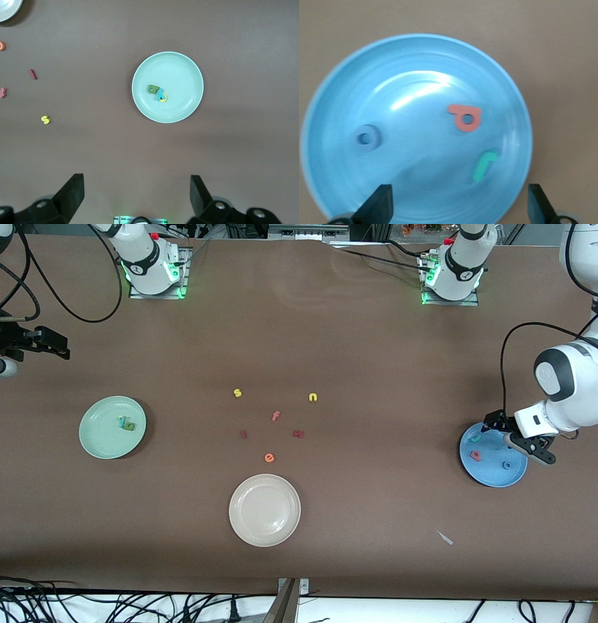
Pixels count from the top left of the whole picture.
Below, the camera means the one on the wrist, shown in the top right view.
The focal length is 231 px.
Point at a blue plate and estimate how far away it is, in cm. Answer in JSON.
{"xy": [414, 76], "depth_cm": 21.8}
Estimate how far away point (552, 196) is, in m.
0.251
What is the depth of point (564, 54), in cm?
24.8
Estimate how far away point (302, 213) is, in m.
0.214
